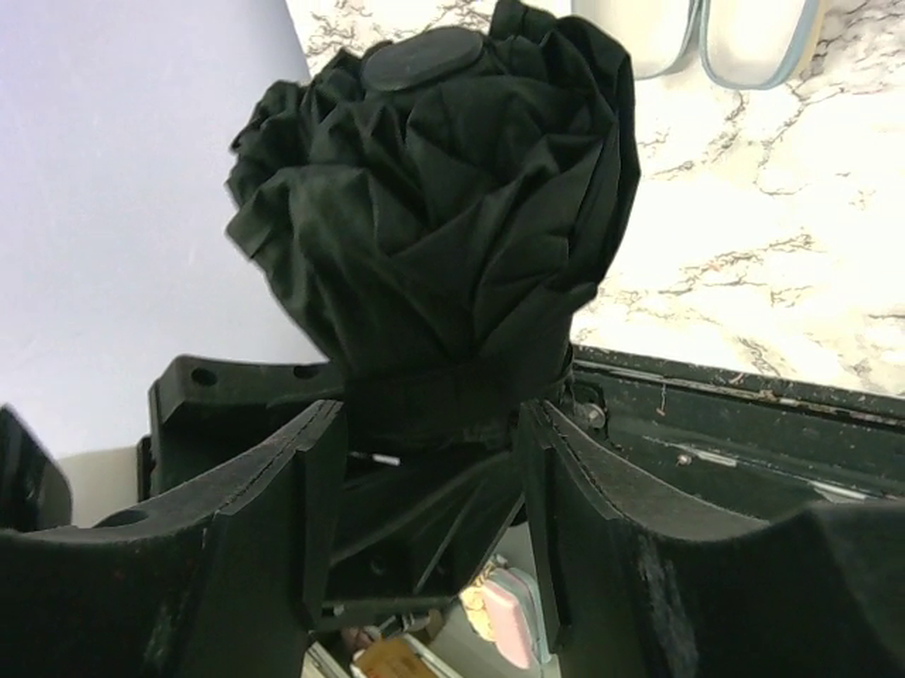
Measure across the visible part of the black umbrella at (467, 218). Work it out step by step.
Physical size: about 8.0 cm
Opposite edges: (270, 282), (638, 164)
Apparent size = sqrt((638 - 270)^2 + (282 - 164)^2) = 386 px
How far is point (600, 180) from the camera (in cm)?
11.1
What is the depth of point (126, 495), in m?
0.161
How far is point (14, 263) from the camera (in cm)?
54.1
